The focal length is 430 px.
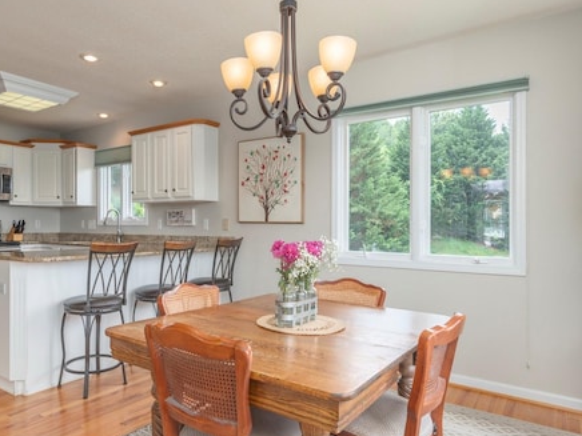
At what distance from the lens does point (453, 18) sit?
298cm

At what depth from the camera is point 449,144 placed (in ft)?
11.2

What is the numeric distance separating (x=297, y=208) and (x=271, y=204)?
288mm

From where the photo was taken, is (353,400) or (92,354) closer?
(353,400)

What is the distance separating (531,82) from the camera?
3.08 metres

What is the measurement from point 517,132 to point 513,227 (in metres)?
0.65

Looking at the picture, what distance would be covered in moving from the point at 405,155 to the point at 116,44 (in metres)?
2.41

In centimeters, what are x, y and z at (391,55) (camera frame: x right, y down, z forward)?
(79, -130, 355)

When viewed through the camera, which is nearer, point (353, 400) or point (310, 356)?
point (353, 400)

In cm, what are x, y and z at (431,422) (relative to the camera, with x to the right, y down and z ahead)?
(51, 76, 166)

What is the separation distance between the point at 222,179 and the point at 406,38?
220 cm

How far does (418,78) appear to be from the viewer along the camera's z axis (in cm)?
344

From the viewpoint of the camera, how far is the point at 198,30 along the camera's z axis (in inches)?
117

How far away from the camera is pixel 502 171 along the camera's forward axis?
3.23m

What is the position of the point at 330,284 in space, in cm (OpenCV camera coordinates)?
(23, 41, 265)

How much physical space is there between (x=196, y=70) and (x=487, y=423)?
3.41 m

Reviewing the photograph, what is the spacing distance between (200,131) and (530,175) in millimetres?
2889

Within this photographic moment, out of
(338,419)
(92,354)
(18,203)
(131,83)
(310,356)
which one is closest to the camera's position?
(338,419)

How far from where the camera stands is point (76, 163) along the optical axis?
17.9ft

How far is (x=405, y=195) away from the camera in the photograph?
3.55 metres

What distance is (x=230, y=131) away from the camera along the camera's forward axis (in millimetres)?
4447

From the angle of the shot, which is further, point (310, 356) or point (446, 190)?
point (446, 190)

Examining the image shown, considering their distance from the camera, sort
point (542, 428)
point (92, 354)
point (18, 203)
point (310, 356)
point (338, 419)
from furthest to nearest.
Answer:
point (18, 203) → point (92, 354) → point (542, 428) → point (310, 356) → point (338, 419)
